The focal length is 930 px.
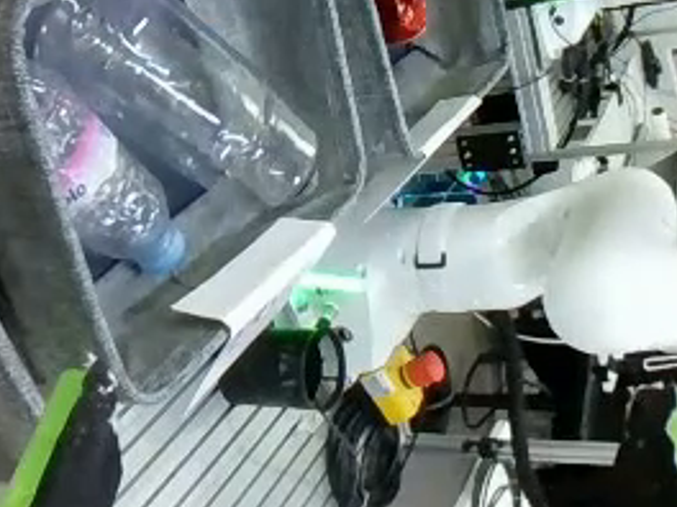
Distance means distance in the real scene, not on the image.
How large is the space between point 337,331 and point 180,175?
36.3 centimetres

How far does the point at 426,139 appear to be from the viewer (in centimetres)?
74.0

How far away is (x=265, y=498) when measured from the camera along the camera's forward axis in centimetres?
96.4

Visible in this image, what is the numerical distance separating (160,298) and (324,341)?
1.229 ft

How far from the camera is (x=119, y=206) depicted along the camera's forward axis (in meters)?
0.550

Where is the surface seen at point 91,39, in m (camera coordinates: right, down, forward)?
(-0.149, -0.127, 0.535)

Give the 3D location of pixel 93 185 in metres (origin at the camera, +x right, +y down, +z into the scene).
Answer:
(-0.143, -0.039, 0.529)

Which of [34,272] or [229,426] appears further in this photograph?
[229,426]

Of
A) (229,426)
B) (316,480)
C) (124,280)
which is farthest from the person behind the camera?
(316,480)

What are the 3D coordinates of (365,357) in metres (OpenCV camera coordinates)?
(0.029, 0.112, 1.000)

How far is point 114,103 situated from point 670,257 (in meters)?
0.504

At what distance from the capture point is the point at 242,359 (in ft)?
3.002

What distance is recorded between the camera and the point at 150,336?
1.705ft

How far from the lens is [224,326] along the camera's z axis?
1.700 ft

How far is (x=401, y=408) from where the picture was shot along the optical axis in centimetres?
109.9

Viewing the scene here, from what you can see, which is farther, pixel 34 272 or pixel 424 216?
pixel 424 216

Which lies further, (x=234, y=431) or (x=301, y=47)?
(x=234, y=431)

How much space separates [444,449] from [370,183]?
0.723 metres

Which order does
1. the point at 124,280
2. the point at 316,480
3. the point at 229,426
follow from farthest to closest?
the point at 316,480
the point at 229,426
the point at 124,280

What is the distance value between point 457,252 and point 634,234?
18.1cm

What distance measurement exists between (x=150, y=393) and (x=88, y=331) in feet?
0.214

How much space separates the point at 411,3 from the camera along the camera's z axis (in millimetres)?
841

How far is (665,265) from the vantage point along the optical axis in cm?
79.1
